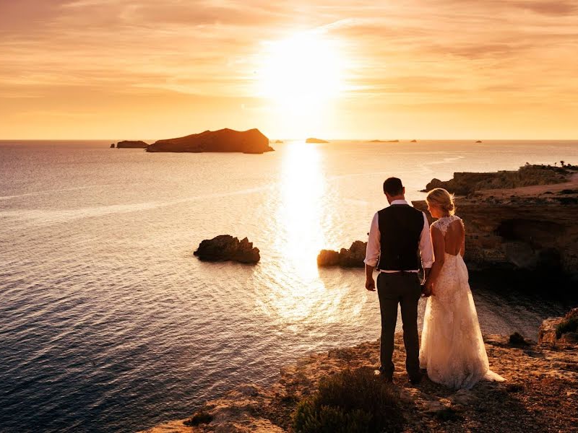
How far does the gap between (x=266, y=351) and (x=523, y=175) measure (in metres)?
53.5

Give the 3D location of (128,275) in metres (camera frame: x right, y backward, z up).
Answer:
(-16.84, -46.63, -6.19)

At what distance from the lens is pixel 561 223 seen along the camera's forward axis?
45535 mm

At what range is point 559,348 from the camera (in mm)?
15289

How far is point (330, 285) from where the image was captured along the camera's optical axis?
4532cm

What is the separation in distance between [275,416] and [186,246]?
5033cm

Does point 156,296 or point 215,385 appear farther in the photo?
point 156,296

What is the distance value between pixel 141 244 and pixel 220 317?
3030 cm

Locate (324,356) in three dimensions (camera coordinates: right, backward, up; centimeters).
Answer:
(145, -1793, -571)

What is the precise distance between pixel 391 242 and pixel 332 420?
4099 mm

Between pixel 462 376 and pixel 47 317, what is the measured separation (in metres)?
32.7

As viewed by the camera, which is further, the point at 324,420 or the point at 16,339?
the point at 16,339

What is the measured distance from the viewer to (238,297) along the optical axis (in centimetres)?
4078

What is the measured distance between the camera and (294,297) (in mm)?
41401

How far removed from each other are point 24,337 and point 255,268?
25.4 meters

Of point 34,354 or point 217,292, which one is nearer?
point 34,354

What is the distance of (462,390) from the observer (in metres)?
10.6

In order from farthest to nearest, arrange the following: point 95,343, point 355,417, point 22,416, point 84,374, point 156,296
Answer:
point 156,296 > point 95,343 > point 84,374 > point 22,416 > point 355,417

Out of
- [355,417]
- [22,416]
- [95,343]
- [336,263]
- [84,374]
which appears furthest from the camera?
[336,263]

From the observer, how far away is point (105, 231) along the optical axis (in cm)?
6938

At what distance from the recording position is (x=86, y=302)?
124 feet

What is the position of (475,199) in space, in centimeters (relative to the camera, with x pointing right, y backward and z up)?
(2125, -5025, 192)

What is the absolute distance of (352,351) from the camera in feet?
58.1
